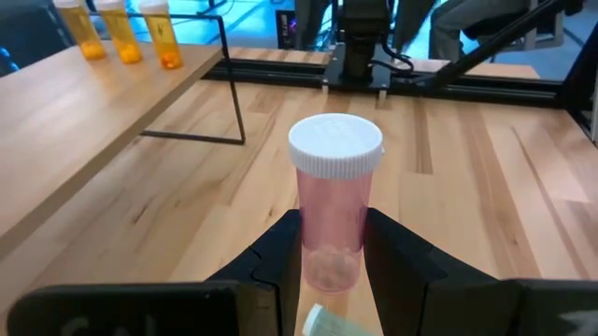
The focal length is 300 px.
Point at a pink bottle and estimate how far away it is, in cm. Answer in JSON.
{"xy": [334, 140], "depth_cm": 8.9}
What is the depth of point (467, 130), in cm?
48.0
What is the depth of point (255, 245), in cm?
7.6
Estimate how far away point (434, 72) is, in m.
0.581
